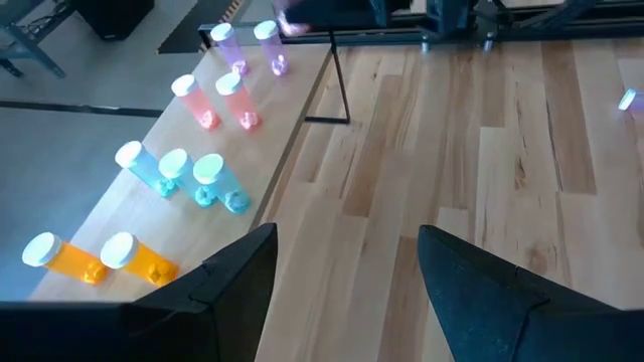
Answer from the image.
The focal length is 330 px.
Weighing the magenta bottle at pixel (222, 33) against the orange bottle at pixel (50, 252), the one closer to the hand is the orange bottle.
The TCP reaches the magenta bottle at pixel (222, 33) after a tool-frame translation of 0.134 m to the left, 0.092 m up and 0.332 m forward.
